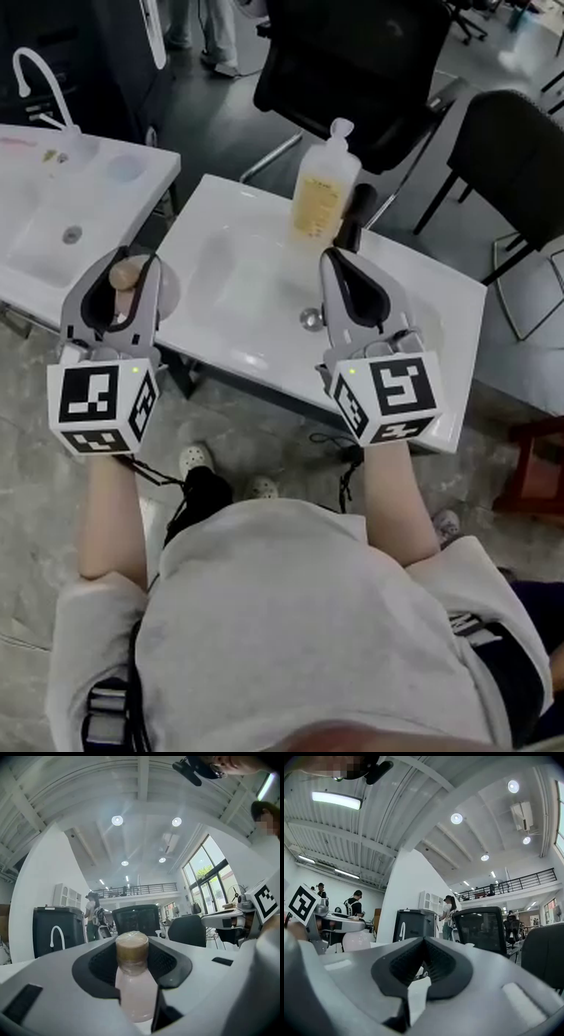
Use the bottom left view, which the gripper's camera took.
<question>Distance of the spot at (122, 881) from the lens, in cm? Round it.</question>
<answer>771 cm</answer>
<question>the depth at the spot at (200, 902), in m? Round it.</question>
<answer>4.94 m</answer>
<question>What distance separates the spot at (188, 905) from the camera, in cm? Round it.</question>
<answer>601 cm</answer>
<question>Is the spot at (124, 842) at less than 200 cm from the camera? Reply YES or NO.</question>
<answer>NO</answer>
